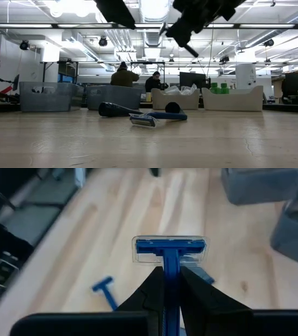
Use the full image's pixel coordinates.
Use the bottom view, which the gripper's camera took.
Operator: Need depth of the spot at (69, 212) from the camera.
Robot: Approximately 48.1 centimetres.
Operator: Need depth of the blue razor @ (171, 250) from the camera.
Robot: Approximately 10.3 centimetres.
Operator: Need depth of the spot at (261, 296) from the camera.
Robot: Approximately 27.2 centimetres.
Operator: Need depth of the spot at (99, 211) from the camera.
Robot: Approximately 45.9 centimetres.
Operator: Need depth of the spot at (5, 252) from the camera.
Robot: Approximately 37.7 centimetres.
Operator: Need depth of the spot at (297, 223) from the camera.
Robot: Approximately 23.7 centimetres.
